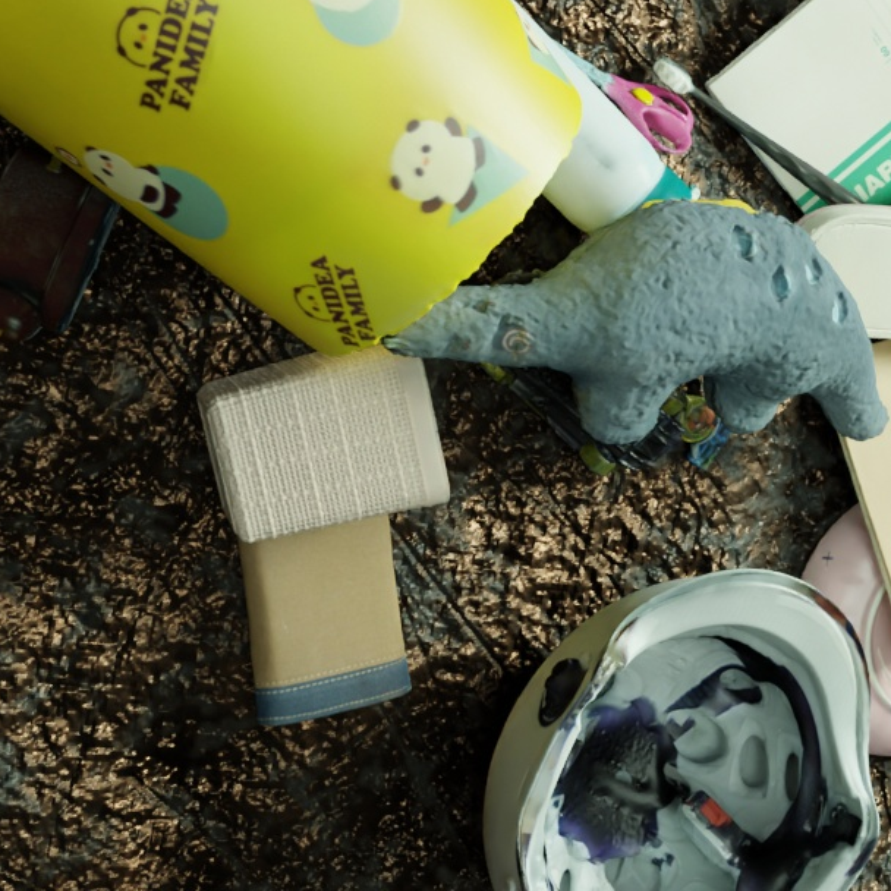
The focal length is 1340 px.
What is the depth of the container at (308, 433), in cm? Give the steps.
Opposite edges: (211, 463), (435, 415)
True size ≈ 12.3 cm
Size in pixels = sqrt((435 - 211)^2 + (463 - 415)^2) = 229 px
Distance = focal length * true size / size in pixels = 1340 * 12.3 / 229 = 72.0 cm
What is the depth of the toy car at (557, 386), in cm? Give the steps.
Opposite edges: (505, 278), (673, 453)
True size ≈ 14.4 cm
Size in pixels = sqrt((673 - 505)^2 + (453 - 278)^2) = 243 px
Distance = focal length * true size / size in pixels = 1340 * 14.4 / 243 = 79.4 cm
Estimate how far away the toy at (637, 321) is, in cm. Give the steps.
Opposite edges: (383, 344), (869, 337)
True size ≈ 26.8 cm
Size in pixels = sqrt((869 - 383)^2 + (344 - 337)^2) = 486 px
Distance = focal length * true size / size in pixels = 1340 * 26.8 / 486 = 73.9 cm
